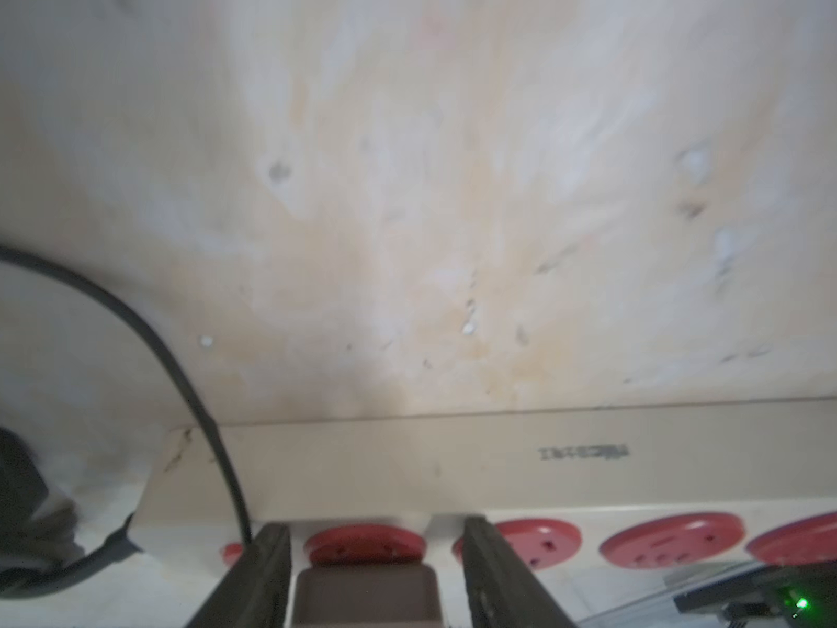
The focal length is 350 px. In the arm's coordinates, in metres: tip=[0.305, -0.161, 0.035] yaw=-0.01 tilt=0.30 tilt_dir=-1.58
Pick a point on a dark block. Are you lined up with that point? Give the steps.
Dark block: at (363, 594)
Spot straight below the gripper: (368, 533)
Error right in the picture ≈ -0.002 m
Error up in the picture ≈ -0.010 m
Picture right, in the arm's axes = (cos(yaw), sin(yaw)) = (cos(-0.01), sin(-0.01)) = (1.000, -0.010)
Picture up, in the arm's axes = (-sin(yaw), cos(yaw)) = (0.010, 1.000)
Move = error right * picture right + error up * picture up = -0.002 * (1.000, -0.010) + (-0.010) * (0.010, 1.000) = (-0.002, -0.010) m
Target = tip + move = (0.305, -0.161) + (-0.002, -0.010) = (0.303, -0.171) m
Distance to move = sqrt((-0.002)^2 + (-0.010)^2) = 0.010 m
Lined up (within 0.02 m)? 0.010 < 0.02, so yes
